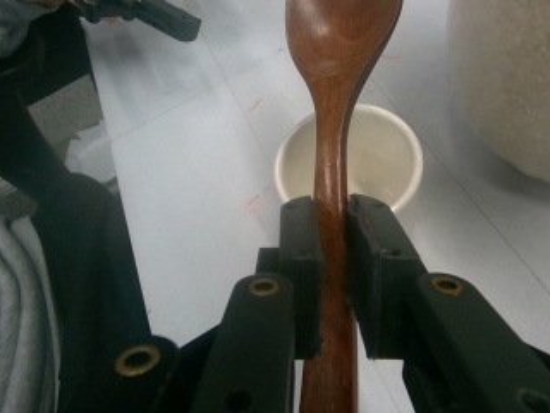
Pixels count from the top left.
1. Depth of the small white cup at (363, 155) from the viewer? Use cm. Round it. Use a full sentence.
Looking through the camera, the small white cup at (363, 155) is about 20 cm away.
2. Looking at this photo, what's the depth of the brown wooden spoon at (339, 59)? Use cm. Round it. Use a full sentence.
Relative to the camera, the brown wooden spoon at (339, 59) sits at a depth of 11 cm.
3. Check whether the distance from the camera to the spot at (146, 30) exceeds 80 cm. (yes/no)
no
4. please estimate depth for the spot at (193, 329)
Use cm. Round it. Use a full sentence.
The range from the camera to the spot at (193, 329) is 22 cm.
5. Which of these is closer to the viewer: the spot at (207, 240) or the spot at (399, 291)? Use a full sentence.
Between the spot at (399, 291) and the spot at (207, 240), the nearer to the camera turns out to be the spot at (399, 291).
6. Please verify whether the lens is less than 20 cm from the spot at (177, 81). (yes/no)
no
